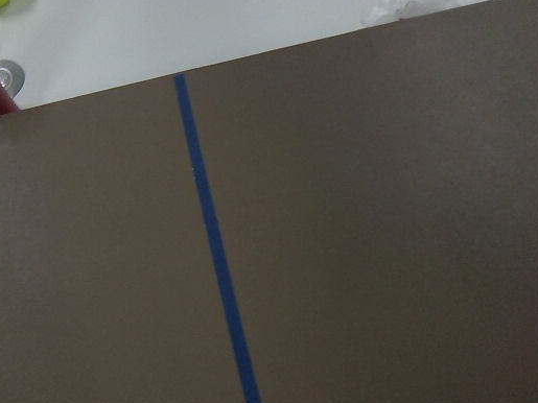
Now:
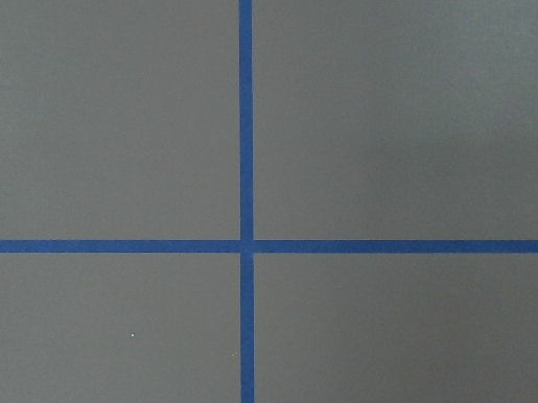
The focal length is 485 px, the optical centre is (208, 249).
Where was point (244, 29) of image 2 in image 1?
[235, 311]
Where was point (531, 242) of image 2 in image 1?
out of view
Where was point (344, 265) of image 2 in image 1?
out of view
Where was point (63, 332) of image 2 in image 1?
out of view
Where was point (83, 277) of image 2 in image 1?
out of view
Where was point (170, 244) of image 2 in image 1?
out of view
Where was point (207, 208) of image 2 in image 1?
out of view
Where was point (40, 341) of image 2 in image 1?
out of view
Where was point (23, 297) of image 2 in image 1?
out of view
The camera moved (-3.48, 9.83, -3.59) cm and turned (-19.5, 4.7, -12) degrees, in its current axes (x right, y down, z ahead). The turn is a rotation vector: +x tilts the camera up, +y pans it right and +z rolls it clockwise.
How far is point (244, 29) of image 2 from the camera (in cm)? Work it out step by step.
In image 1: (235, 311)
Lens distortion: small
Without the rotation = (235, 311) rotated by (19.5, -4.7, 12) degrees = (199, 145)
Parallax in y = 145 − 29 = 116 px
Pixels from centre = 145 − 249 = -104 px
Depth = (focal length × move down − pixels from centre × move ahead) / parallax = (485 × 9.83 − (-104) × (-3.59)) / 116 = (4767.55 − 373.36) / 116 = 4394.19 / 116 = 37.9 cm
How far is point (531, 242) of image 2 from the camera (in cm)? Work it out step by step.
In image 1: out of view, so can't triangulate
Depth ≈ 36.8 cm
